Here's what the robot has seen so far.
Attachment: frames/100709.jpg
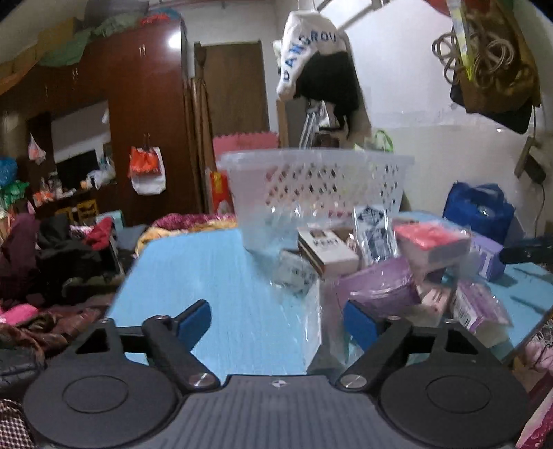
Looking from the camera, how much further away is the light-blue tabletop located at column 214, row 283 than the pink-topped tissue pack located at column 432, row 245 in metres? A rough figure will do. 0.08 m
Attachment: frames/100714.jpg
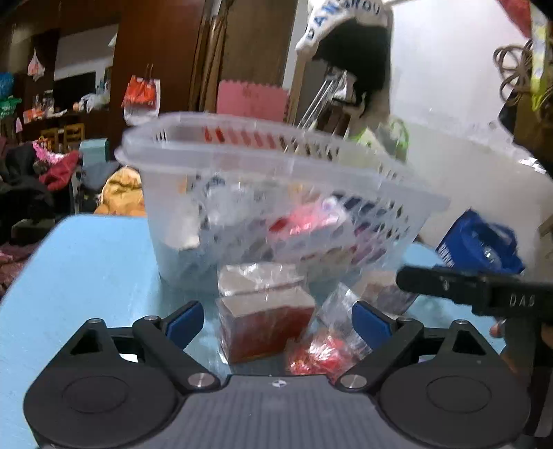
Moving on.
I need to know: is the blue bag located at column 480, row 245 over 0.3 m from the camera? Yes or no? yes
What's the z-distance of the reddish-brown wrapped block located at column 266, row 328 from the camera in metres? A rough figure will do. 0.15 m
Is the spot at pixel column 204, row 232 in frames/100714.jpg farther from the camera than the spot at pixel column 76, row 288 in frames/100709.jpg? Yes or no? no
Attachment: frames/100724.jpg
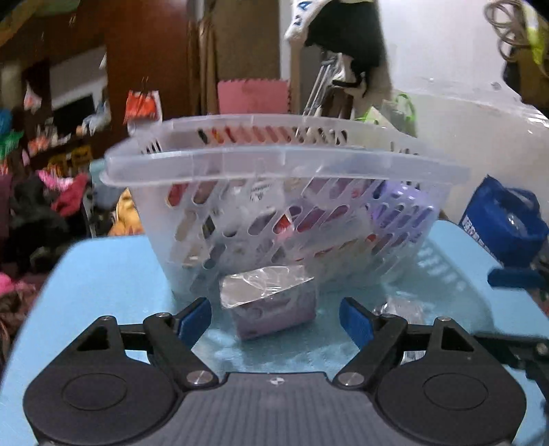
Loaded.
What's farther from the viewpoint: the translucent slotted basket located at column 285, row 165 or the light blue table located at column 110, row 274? the light blue table
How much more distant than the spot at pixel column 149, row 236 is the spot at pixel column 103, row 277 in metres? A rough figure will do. 0.05 m
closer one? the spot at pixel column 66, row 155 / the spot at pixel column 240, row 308 the spot at pixel column 240, row 308
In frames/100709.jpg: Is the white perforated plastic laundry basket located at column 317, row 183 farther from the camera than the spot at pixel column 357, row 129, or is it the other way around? the spot at pixel column 357, row 129
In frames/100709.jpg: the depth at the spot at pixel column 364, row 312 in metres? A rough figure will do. 0.11 m
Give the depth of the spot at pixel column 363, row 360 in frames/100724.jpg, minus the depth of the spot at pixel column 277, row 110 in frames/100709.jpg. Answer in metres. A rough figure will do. -2.56 m
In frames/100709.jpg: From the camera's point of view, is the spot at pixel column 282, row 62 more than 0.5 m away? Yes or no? yes
